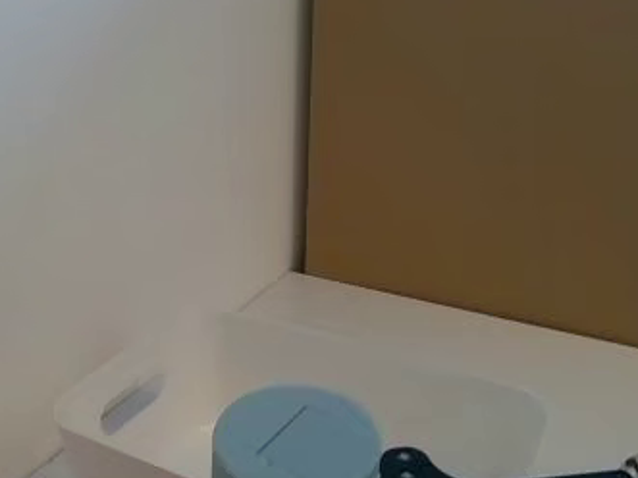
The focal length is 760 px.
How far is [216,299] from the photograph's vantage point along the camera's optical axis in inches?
33.31

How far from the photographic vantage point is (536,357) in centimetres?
82.6

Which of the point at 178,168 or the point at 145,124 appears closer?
the point at 145,124

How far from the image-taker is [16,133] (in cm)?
53.4

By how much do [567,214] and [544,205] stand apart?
2.5 cm

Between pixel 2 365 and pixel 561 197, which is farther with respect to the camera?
pixel 561 197

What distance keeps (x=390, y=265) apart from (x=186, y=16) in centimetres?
39.7

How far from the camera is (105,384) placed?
55.3 centimetres

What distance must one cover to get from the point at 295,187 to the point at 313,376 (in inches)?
16.50

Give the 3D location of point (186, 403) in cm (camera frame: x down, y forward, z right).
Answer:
(14.2, 63.8, -11.4)

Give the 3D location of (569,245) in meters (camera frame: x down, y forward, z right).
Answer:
(0.009, 0.855, 0.265)

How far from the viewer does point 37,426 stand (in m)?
0.601

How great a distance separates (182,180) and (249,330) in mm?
197

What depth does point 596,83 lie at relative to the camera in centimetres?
80.1

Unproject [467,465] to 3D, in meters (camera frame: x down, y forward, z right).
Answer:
(0.172, 0.583, 0.112)

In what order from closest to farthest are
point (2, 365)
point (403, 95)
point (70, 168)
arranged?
point (2, 365), point (70, 168), point (403, 95)

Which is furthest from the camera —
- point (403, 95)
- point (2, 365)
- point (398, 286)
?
point (398, 286)

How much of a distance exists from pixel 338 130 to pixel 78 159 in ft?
1.307

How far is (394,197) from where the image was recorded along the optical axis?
92.1 centimetres

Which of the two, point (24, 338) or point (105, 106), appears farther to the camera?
point (105, 106)

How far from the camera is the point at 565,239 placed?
2.809ft

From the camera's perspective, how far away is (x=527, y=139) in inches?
33.18

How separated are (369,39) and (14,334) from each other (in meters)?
0.525
